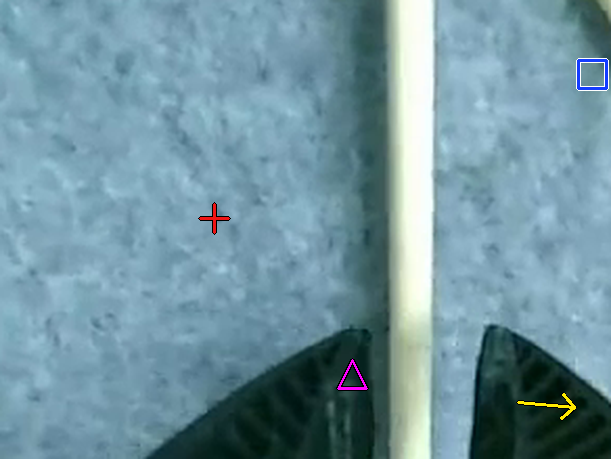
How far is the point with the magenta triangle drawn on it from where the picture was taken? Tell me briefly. Close to 4.6 inches.
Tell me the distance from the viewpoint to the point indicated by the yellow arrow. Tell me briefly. The point indicated by the yellow arrow sits about 4.2 inches away.
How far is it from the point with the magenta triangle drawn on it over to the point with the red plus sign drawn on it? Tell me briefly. Best guess: 1.2 inches.
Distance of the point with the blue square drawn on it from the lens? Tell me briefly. About 4.8 inches from the camera.
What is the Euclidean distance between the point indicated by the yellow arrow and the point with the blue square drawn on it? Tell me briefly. The distance is about 1.7 inches.
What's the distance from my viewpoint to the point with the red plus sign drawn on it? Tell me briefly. I'd say 5.3 inches.
